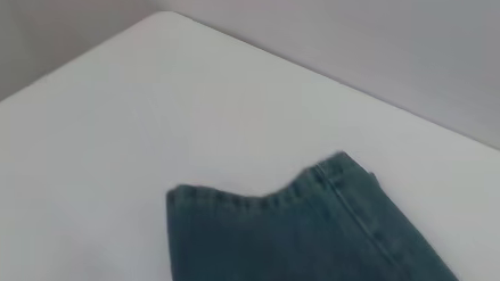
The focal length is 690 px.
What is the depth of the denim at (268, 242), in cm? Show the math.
Actual size ≈ 19.9 cm
Opposite edges: (169, 246), (422, 236)
Size in pixels = sqrt((422 - 169)^2 + (246 - 236)^2) = 253 px
Depth = focal length * actual size / size in pixels = 690 * 19.9 / 253 = 54.3 cm
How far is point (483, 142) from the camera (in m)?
0.57
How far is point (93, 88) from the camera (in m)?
0.83
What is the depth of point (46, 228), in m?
0.64
